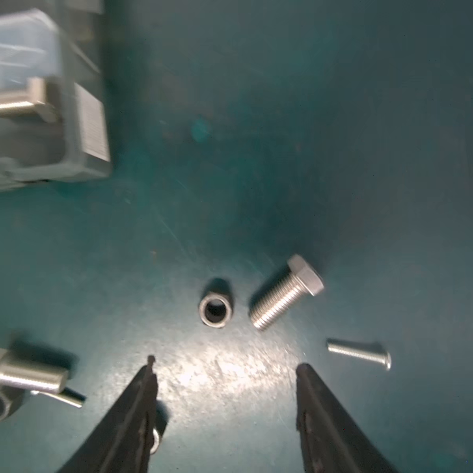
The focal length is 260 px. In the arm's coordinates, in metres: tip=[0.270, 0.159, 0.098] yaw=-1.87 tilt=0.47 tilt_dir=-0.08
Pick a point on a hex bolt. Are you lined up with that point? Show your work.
Hex bolt: pixel (300, 283)
Where the gripper would land: (234, 307)
Offset right in the image: about 0.041 m
Offset up in the image: about 0.020 m
Image right, in the arm's axes = (cos(yaw), sin(yaw)) = (cos(-1.87), sin(-1.87)) = (-0.295, -0.956)
Image up, in the arm's axes = (-sin(yaw), cos(yaw)) = (0.956, -0.295)
Move = offset right * image right + offset up * image up = 0.041 * (-0.295, -0.956) + 0.020 * (0.956, -0.295) = (0.007, -0.045) m
New position = tip + move = (0.270, 0.159) + (0.007, -0.045) = (0.277, 0.114) m
Length of the move = sqrt(0.007^2 + (-0.045)^2) = 0.046 m
Lined up (within 0.02 m)? 0.046 >= 0.02, so no
